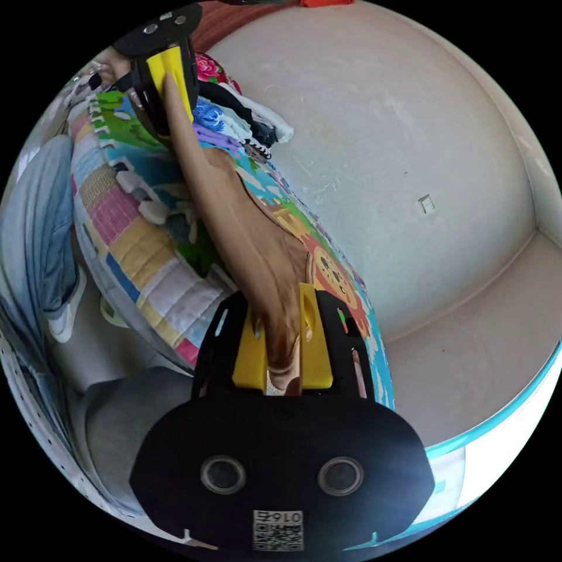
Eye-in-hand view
Say the depth of the spot at pixel 192,328. Measure in centimetres.
Answer: Approximately 21.6 cm.
What depth does the camera see the spot at pixel 324,277 at (centimetres)?
Answer: Approximately 56.4 cm.
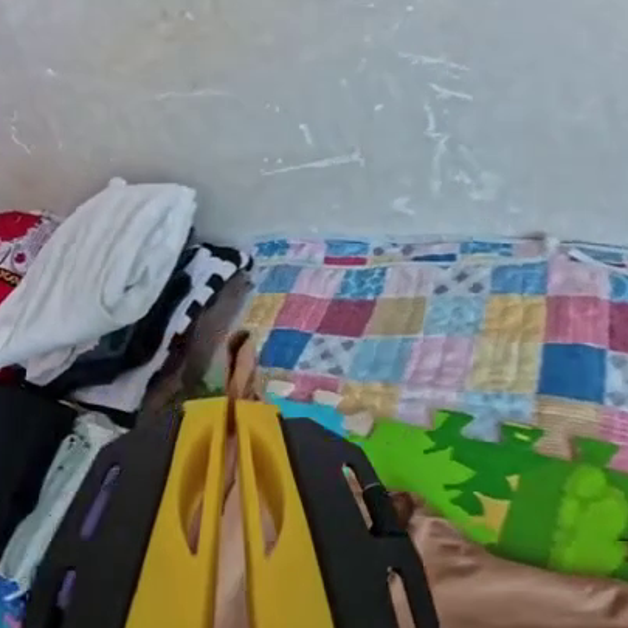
Say the depth of the spot at pixel 549,84. Measure in centimetres.
Answer: Approximately 56.2 cm.
What depth does the camera see the spot at pixel 469,310 at (centimetres)?
Answer: Approximately 72.8 cm.
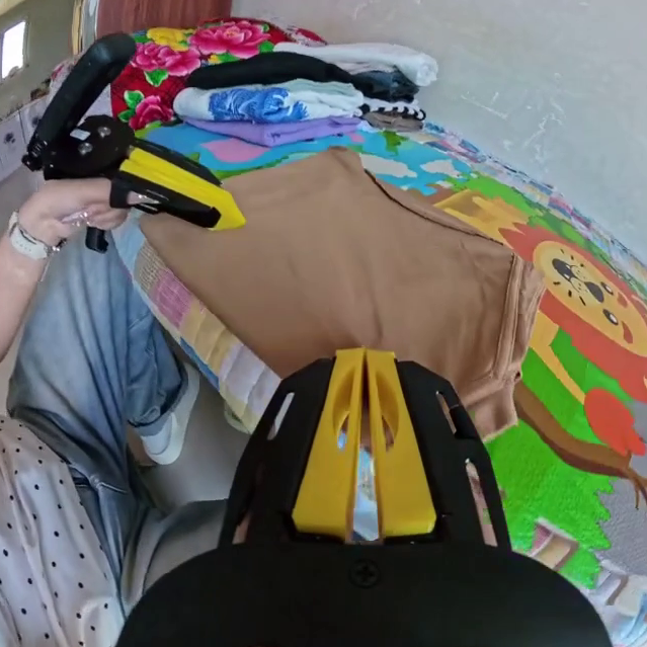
Say the depth of the spot at pixel 340,303. Measure in centimetres.
Answer: Approximately 28.3 cm.
What depth does the camera see the spot at pixel 566,355 at (centimetres)?
Answer: Approximately 28.5 cm.
